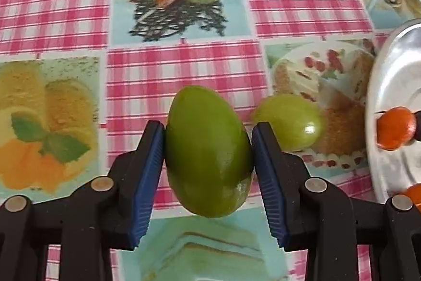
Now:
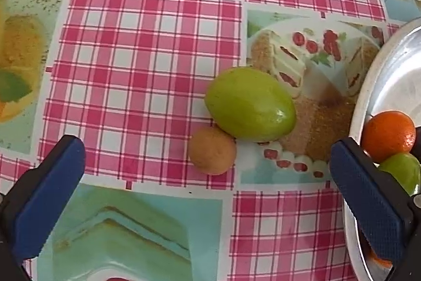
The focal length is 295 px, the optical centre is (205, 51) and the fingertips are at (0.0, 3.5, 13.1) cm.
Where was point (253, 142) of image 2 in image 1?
[292, 152]
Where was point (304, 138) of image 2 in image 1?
[329, 140]
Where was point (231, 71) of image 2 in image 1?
[265, 99]
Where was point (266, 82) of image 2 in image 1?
[298, 104]
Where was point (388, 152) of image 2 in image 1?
[396, 137]
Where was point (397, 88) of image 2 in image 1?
[392, 85]
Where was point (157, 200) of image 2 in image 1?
[226, 217]
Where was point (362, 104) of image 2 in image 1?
[370, 105]
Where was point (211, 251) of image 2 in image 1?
[278, 247]
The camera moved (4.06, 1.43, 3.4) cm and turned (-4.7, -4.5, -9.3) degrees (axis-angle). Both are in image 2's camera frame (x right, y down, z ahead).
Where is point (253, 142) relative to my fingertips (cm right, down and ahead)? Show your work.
In image 1: (292, 152)
Lens distortion: too large to triangulate
Depth by eye ≈ 15.9 cm
Right of the camera ≈ 2.7 cm
Down from the camera ≈ 5.1 cm
Offset = (right, down, depth) - fingertips = (2.7, 5.1, 15.9) - (0.0, 3.5, 13.1) = (2.7, 1.6, 2.8) cm
Is that point where the fingertips would close? no
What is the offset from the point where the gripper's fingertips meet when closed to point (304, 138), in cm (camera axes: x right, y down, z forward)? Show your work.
In image 1: (329, 140)
Lens distortion: too large to triangulate
Depth by eye ≈ 17.8 cm
Right of the camera ≈ 6.4 cm
Down from the camera ≈ 5.7 cm
Offset = (right, down, depth) - fingertips = (6.4, 5.7, 17.8) - (0.0, 3.5, 13.1) = (6.4, 2.2, 4.7) cm
Is that point where the fingertips would close? no
